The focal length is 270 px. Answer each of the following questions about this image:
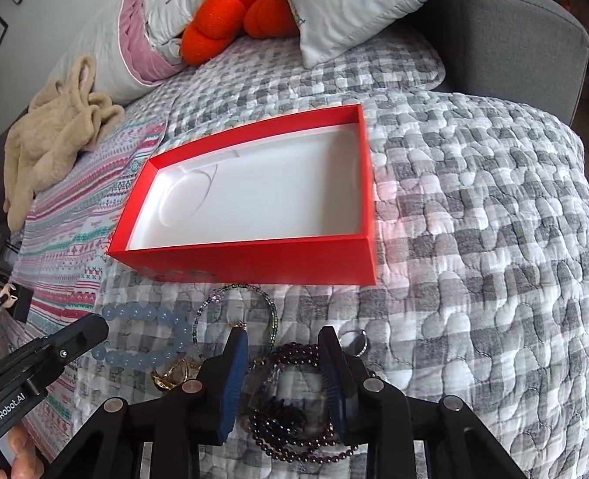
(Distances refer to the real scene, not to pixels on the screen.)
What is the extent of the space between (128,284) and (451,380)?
27.1 centimetres

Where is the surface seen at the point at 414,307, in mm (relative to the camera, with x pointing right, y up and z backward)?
(67, -36, -134)

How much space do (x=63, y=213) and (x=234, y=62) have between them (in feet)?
2.022

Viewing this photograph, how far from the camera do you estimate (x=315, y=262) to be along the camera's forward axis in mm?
130

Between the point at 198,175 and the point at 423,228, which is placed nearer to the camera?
the point at 423,228

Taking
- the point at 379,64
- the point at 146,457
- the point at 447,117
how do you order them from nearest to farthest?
1. the point at 146,457
2. the point at 447,117
3. the point at 379,64

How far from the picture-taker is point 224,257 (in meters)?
0.140

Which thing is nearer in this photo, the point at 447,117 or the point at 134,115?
the point at 447,117

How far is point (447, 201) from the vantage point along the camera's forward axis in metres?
0.159

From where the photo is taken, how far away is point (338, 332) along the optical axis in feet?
0.470

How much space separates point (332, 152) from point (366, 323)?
10.1cm

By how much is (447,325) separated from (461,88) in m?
0.280

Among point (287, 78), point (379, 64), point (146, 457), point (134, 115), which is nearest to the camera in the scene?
point (146, 457)

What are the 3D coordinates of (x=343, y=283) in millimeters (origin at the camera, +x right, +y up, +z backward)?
(29, -25, -153)

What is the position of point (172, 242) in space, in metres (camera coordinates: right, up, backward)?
(-0.085, 0.000, -0.175)

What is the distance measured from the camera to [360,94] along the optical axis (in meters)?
0.255

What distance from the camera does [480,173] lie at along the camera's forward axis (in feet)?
0.520

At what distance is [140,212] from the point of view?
0.195 m

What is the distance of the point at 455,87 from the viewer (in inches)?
9.58

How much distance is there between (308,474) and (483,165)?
0.235 metres

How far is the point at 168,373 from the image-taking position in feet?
0.533

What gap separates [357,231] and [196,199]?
0.124 metres

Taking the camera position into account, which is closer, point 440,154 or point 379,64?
point 440,154
